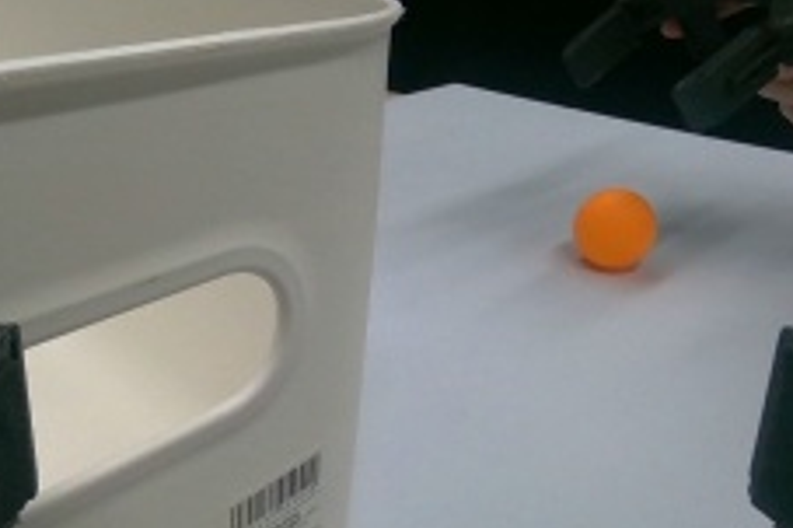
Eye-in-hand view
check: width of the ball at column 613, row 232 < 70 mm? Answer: Yes
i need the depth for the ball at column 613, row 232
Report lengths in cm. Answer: About 37.2 cm
